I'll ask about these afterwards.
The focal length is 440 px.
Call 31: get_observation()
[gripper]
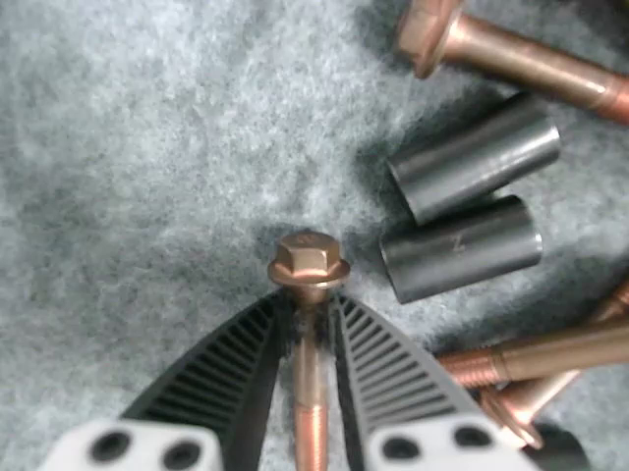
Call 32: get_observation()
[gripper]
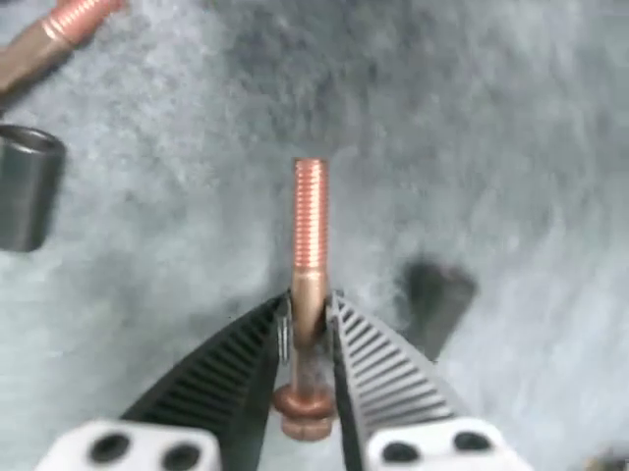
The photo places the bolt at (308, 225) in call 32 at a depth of 0.117 m.
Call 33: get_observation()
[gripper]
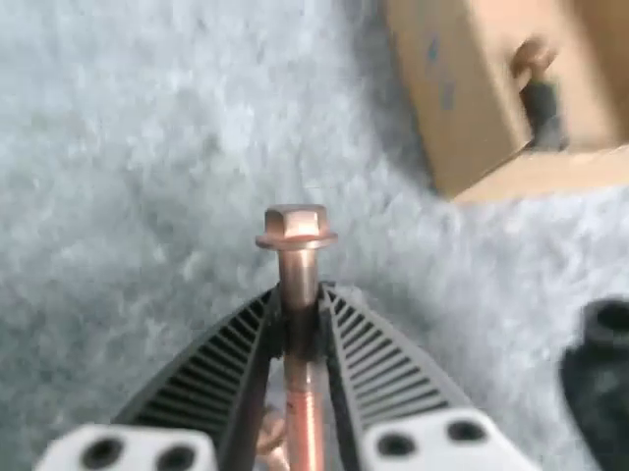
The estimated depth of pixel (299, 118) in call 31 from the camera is 0.111 m.
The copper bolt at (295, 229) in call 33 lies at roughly 0.106 m from the camera.
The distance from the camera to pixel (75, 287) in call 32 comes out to 0.149 m.
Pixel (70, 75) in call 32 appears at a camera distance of 0.124 m.
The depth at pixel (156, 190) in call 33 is 0.162 m.
